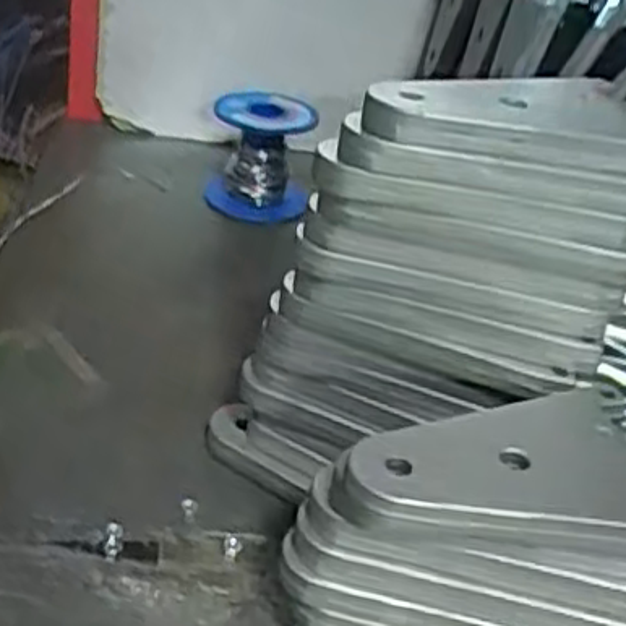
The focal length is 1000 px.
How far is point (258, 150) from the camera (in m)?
0.596
